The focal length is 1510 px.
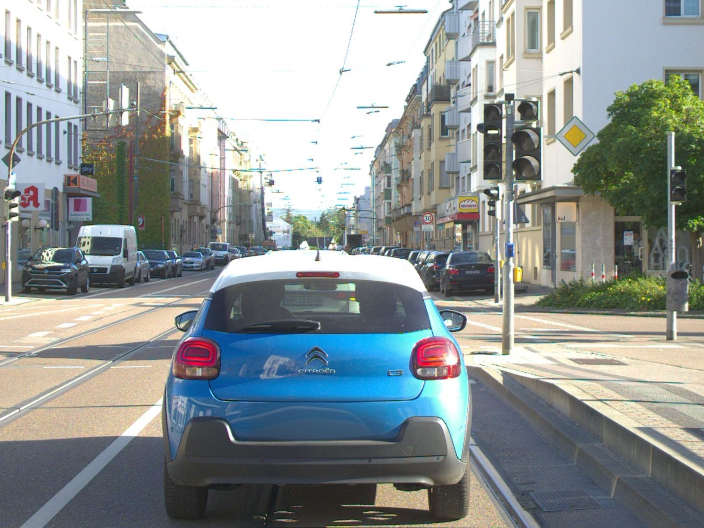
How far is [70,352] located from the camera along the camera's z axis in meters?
21.3

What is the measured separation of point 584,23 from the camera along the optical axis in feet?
158

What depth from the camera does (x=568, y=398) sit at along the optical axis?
12.8 metres

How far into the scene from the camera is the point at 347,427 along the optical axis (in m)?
7.78

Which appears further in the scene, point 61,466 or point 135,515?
point 61,466

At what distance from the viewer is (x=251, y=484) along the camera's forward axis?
7638 millimetres

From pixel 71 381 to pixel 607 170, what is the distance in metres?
25.1

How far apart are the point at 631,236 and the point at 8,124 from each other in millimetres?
23914

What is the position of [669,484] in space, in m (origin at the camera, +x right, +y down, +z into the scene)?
(1.86, 1.28, 8.83)

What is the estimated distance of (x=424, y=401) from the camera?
25.4 feet

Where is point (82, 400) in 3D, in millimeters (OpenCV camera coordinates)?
(-2628, 1325, 14708)

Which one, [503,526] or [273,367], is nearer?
[273,367]

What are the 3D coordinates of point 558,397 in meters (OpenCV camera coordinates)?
(1.84, 1.18, 13.41)

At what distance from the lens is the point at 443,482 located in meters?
7.70

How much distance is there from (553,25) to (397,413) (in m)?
48.9

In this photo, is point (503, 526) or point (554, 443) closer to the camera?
point (503, 526)

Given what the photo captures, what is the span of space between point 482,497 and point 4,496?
292 cm

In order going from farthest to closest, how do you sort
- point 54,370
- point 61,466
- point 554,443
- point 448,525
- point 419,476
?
point 54,370
point 554,443
point 61,466
point 448,525
point 419,476

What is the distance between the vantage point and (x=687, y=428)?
1006cm

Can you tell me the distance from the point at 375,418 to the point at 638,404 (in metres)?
4.32

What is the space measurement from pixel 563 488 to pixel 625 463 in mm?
469

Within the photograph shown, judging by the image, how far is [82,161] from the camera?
2771 inches

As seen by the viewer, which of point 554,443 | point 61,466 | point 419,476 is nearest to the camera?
point 419,476
